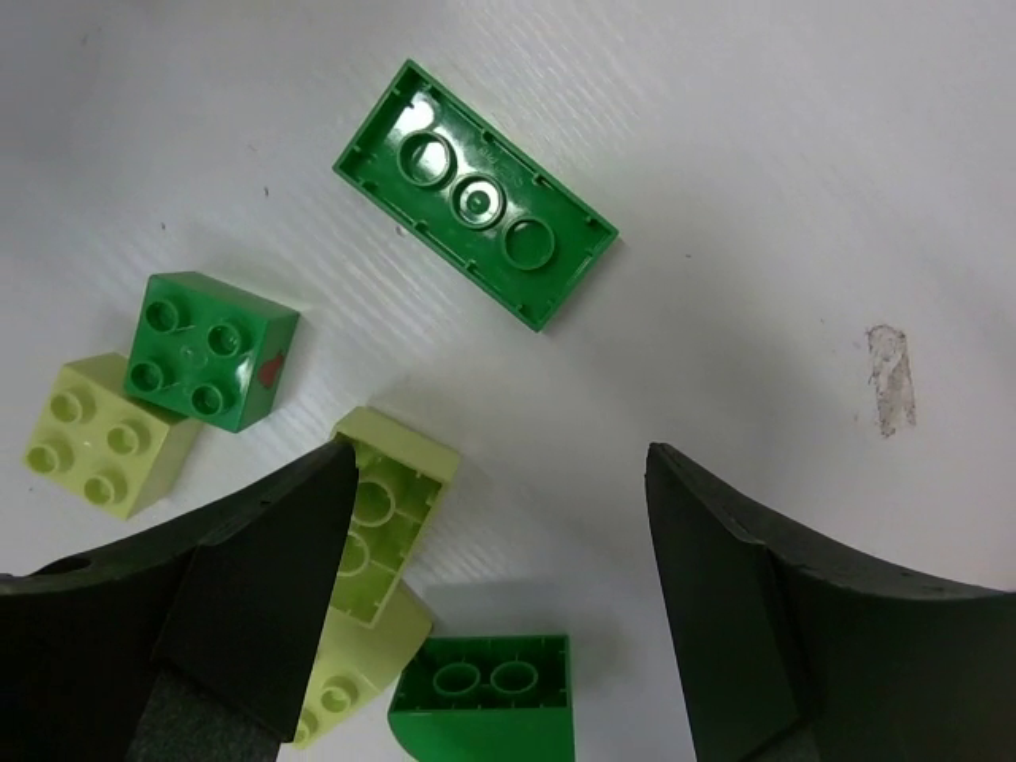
[request] If you rotated this photo by 180 degrees, would the pale yellow-green brick at (x=115, y=448) be the lower of the two, compared with the green brick at (x=424, y=157)?
[reply] no
[request] Is the pale yellow-green brick at (x=115, y=448) closer to the image's left edge than to its right edge?
[reply] yes
[request] Suppose the photo is turned upside down. Does the green brick at (x=424, y=157) end up nearer the bottom than the pale yellow-green brick at (x=115, y=448)?
[reply] yes
[request] If the pale yellow-green brick at (x=115, y=448) and the green brick at (x=424, y=157) got mixed up and traded places, where would the green brick at (x=424, y=157) sit relative to the pale yellow-green brick at (x=115, y=448) afterward, left or right?
[reply] left
